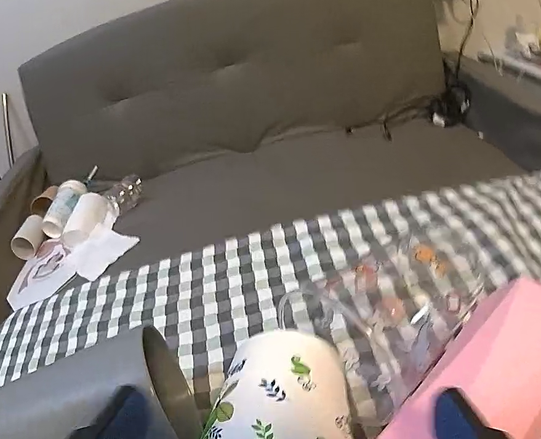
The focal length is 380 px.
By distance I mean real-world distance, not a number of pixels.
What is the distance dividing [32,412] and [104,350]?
0.147 ft

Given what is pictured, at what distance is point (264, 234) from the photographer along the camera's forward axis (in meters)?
0.304

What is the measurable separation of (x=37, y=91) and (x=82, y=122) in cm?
18.0

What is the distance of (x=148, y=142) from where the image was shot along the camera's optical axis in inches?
37.96

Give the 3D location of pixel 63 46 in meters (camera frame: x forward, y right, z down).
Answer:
(0.854, -0.561, -0.500)

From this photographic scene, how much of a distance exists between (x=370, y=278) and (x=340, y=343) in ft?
0.178

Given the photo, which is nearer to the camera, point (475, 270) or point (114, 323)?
point (475, 270)

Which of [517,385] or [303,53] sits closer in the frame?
[517,385]

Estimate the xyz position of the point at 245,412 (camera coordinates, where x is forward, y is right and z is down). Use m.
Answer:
(0.116, -0.009, 0.065)

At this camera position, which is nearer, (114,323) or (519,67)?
(114,323)

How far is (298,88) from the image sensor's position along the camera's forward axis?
0.946m

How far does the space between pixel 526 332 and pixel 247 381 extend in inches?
4.40

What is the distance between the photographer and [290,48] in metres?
0.911

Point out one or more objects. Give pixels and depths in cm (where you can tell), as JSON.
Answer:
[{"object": "clear glass mug", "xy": [390, 308]}, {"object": "grey cup", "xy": [76, 407], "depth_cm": 12.2}, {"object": "pink box", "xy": [488, 388], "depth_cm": 10.9}]

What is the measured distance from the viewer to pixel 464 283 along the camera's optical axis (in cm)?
21.8

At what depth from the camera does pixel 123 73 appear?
35.43 inches

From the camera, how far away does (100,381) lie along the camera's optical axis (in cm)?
12.9

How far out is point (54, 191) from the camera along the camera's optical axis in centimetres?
91.1
